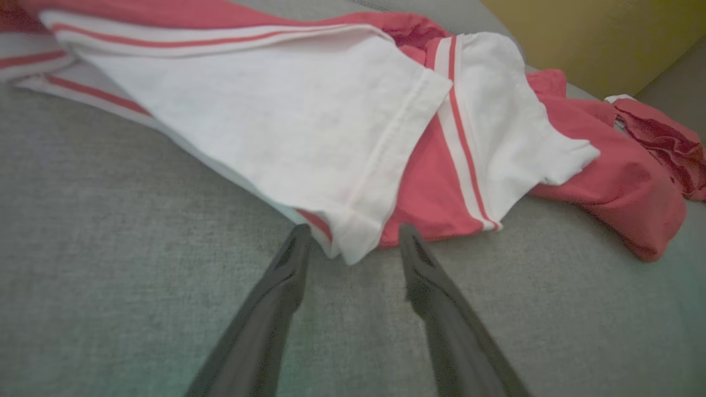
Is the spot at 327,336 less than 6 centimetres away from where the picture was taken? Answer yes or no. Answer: No
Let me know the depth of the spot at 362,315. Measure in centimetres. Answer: Around 10.3 centimetres
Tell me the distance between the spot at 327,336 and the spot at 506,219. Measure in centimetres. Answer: Around 12.2 centimetres
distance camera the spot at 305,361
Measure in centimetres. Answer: Around 8.9 centimetres
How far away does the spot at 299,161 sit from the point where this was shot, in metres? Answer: Around 0.108 metres
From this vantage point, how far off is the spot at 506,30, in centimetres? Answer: Around 66.9 centimetres
